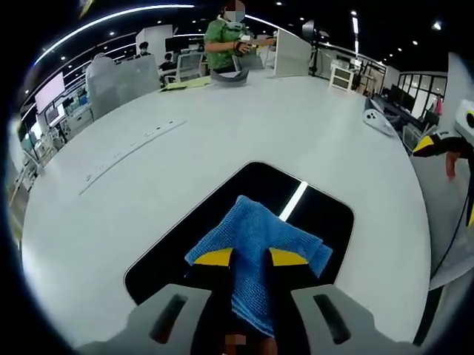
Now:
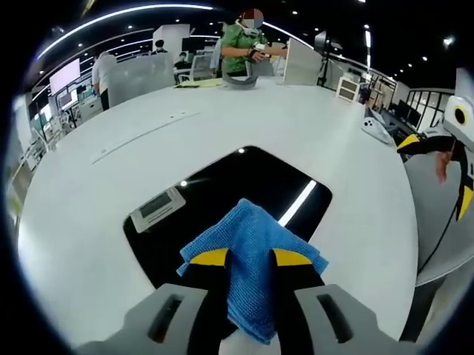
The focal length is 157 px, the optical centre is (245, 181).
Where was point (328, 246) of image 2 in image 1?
[345, 272]
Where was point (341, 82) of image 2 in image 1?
[334, 71]
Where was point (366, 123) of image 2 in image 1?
[368, 116]
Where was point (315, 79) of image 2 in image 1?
[307, 69]
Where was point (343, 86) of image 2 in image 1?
[336, 75]
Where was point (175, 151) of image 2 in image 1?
[166, 173]
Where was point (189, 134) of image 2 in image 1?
[180, 149]
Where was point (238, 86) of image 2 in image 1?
[228, 83]
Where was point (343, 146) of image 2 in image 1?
[348, 145]
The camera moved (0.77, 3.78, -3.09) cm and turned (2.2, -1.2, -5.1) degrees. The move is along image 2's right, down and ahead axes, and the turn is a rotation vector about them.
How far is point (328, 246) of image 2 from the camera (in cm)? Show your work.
Same point in image 1: (345, 272)
Lens distortion: too large to triangulate
Depth by eye ≈ 14.5 cm
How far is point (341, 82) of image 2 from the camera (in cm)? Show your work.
Same point in image 1: (334, 71)
Lens distortion: too large to triangulate
Depth by eye ≈ 90.9 cm
